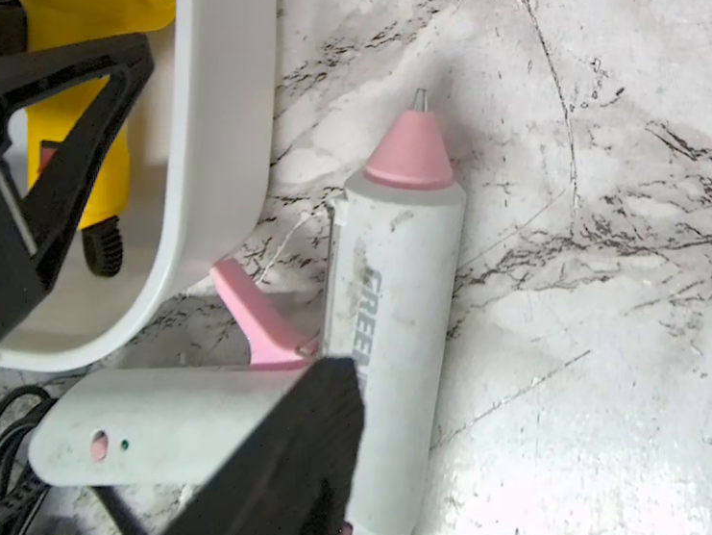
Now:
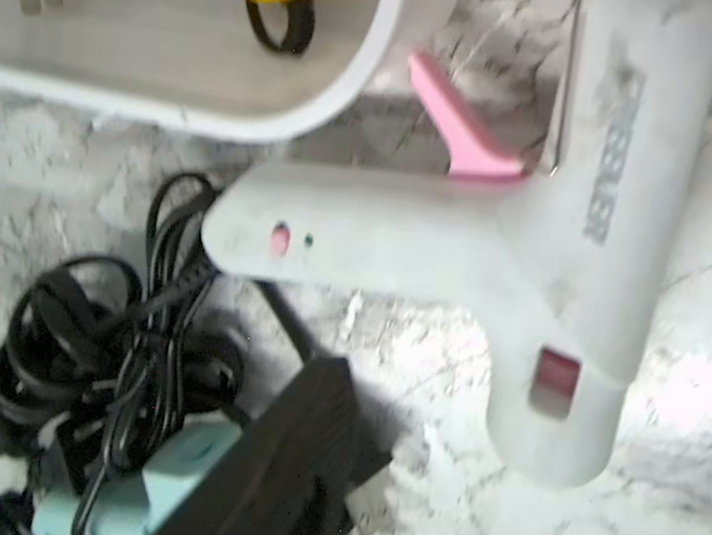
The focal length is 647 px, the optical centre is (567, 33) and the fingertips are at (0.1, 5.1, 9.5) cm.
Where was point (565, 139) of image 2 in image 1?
[330, 330]
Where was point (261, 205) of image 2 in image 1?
[83, 417]
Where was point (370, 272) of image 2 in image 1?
[177, 467]
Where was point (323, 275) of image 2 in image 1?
[138, 476]
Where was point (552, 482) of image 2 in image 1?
out of view
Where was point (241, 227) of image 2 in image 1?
[64, 440]
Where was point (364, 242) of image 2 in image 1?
[172, 439]
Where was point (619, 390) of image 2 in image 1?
out of view
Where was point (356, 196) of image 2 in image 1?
[168, 398]
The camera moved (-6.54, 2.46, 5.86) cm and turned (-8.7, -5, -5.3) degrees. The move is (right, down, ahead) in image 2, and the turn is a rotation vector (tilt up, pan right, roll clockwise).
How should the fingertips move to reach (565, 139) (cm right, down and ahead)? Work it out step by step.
Match in image 1: (330, 330)
Lens distortion: small
Without the rotation = (330, 330) rotated by (8.7, 5, 5.3) degrees = (383, 193)
Shift in x = 383 - 565 = -182 px
Pixels from centre = 383 - 567 = -184 px
Depth = (focal length × move right - pixels from centre × move ahead) / shift = (647 × (-6.54) - (-184) × 5.86) / (-182) = (-4231.38 - (-1078.24)) / (-182) = -3153.14 / (-182) = 17.3 cm
Right of the camera ≈ -0.1 cm
Down from the camera ≈ 2.6 cm
From the fingertips = (right, down, depth) - fingertips = (-0.1, 2.6, 17.3) - (0.1, 5.1, 9.5) = (-0.2, -2.5, 7.8) cm
Between the fingers? no
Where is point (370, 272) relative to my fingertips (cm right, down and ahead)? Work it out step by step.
Match in image 1: (177, 467)
Lens distortion: small
Without the rotation = (177, 467) rotated by (8.7, 5, 5.3) degrees = (247, 291)
Shift in x = 247 - 370 = -123 px
Pixels from centre = 247 - 567 = -320 px
Depth = (focal length × move right - pixels from centre × move ahead) / shift = (647 × (-6.54) - (-320) × 5.86) / (-123) = (-4231.38 - (-1875.2)) / (-123) = -2356.18 / (-123) = 19.2 cm
Right of the camera ≈ -5.8 cm
Down from the camera ≈ 6.6 cm
From the fingertips = (right, down, depth) - fingertips = (-5.8, 6.6, 19.2) - (0.1, 5.1, 9.5) = (-5.9, 1.5, 9.7) cm
Between the fingers? no
